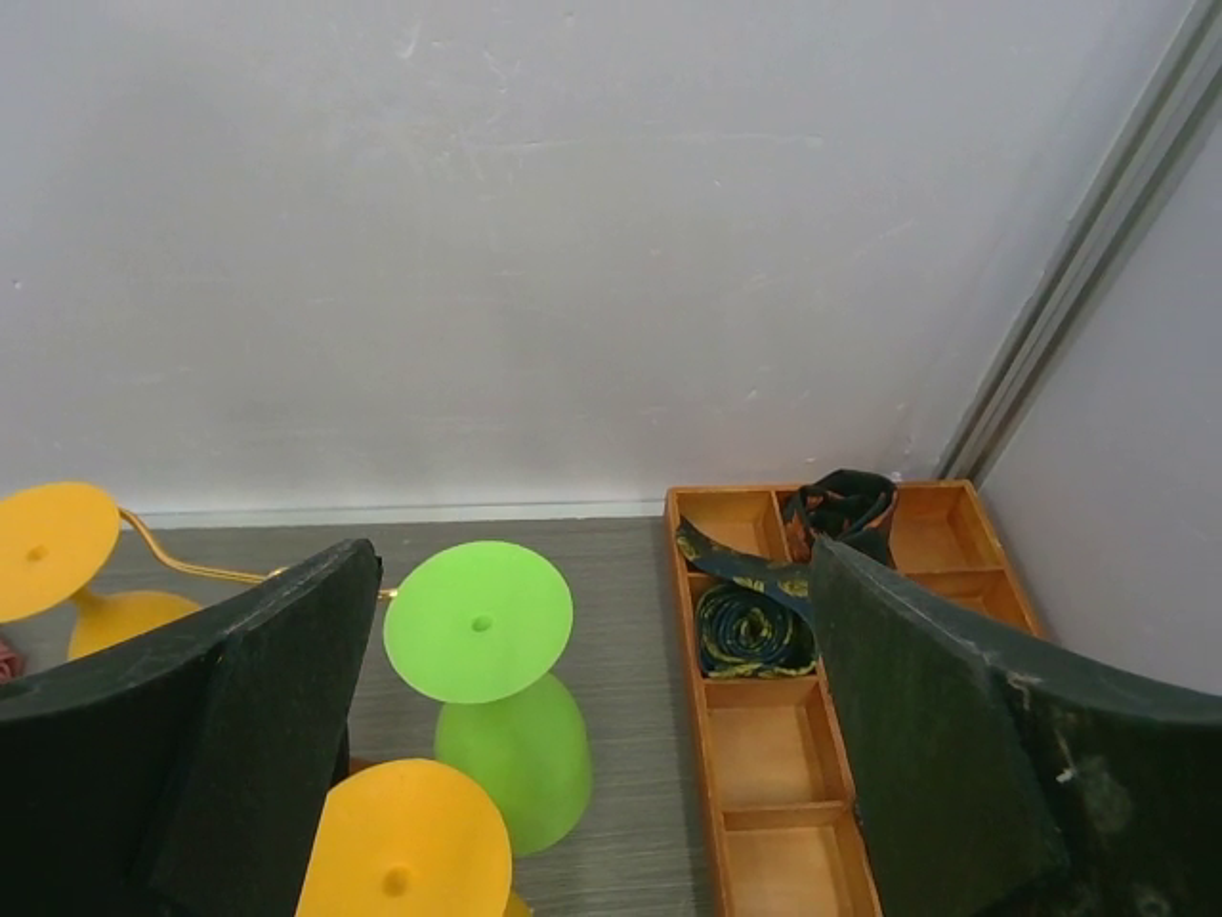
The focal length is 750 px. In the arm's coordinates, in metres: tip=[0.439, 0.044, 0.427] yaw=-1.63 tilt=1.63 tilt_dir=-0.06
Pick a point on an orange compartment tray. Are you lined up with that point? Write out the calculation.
Orange compartment tray: at (787, 851)
Going straight down, the gripper lands: below the picture
Gap right in the picture ≈ 0.132 m
Gap up in the picture ≈ 0.063 m
Picture right, in the arm's axes = (cos(yaw), sin(yaw)) = (cos(-1.63), sin(-1.63)) = (-0.059, -0.998)
Picture up, in the arm's axes = (-sin(yaw), cos(yaw)) = (0.998, -0.059)
Move = gap right · picture right + gap up · picture up = 0.132 · (-0.059, -0.998) + 0.063 · (0.998, -0.059) = (0.055, -0.135) m
New position = tip + move = (0.439, 0.044) + (0.055, -0.135) = (0.494, -0.091) m
Distance to move = √(0.055² + (-0.135)²) = 0.146 m
Lined up (within 0.02 m)? 0.146 ≥ 0.02, so no
